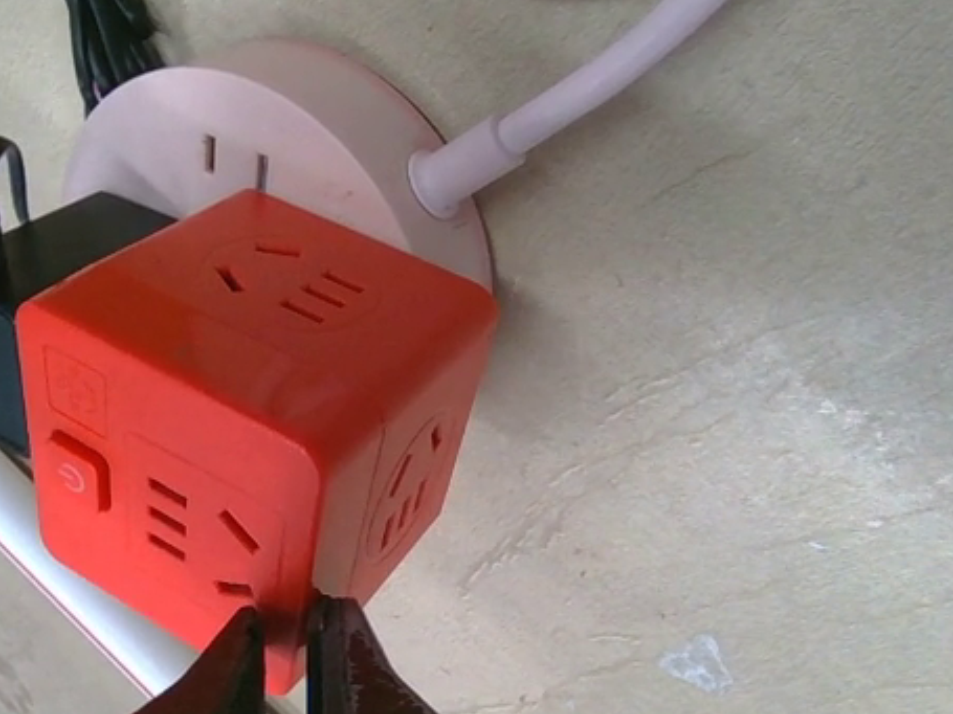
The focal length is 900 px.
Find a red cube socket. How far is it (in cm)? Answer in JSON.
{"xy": [254, 357], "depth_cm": 13.6}
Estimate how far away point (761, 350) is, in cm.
17.1
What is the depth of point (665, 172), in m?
0.164
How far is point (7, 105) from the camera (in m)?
0.246
